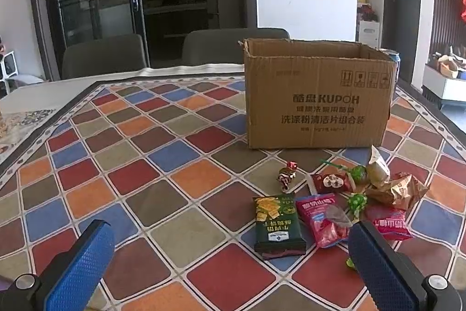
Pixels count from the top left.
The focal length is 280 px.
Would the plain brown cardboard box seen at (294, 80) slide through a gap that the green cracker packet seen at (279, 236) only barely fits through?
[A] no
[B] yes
[A] no
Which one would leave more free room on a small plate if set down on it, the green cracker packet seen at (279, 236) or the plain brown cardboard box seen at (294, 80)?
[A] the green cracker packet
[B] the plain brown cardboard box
[A] the green cracker packet
